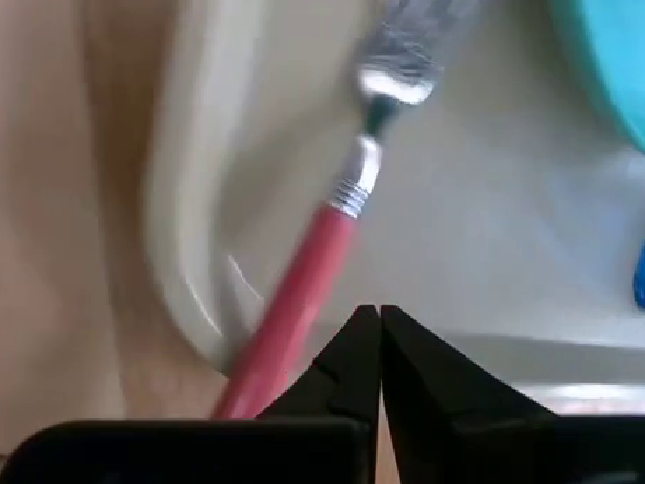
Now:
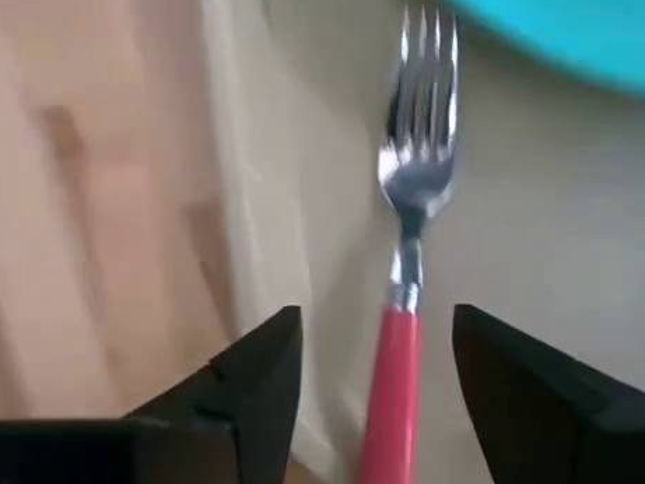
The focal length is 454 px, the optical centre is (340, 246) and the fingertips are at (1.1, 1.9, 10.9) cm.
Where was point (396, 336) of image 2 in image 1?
[325, 233]
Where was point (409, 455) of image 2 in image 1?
[301, 341]
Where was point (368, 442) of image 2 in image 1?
[265, 328]
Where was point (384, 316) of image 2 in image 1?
[319, 213]
